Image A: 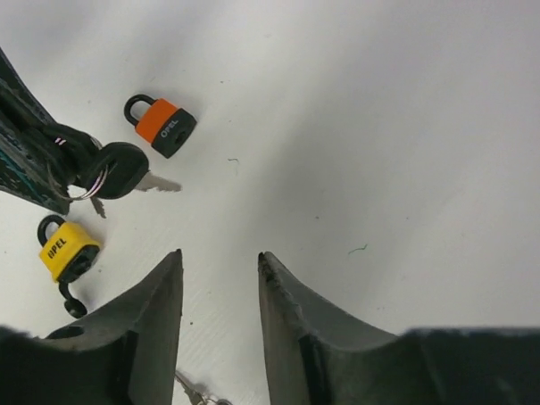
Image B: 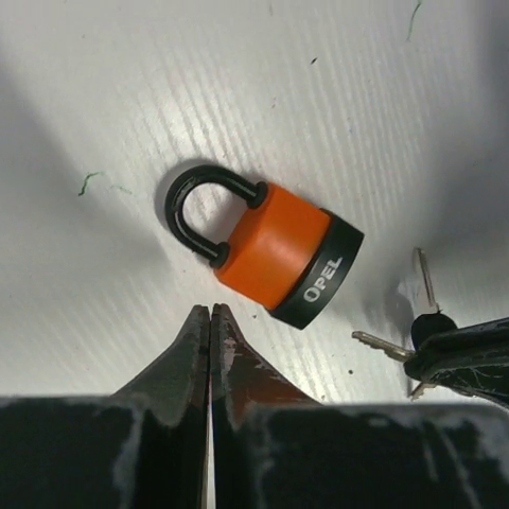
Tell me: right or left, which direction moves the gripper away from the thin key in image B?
Left.

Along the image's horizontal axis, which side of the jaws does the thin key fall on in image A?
Left.

